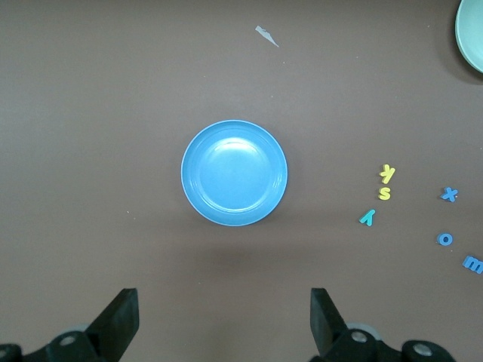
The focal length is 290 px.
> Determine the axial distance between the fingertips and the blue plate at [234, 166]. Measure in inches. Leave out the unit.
16
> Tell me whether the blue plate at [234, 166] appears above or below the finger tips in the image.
above
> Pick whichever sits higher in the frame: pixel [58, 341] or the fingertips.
the fingertips
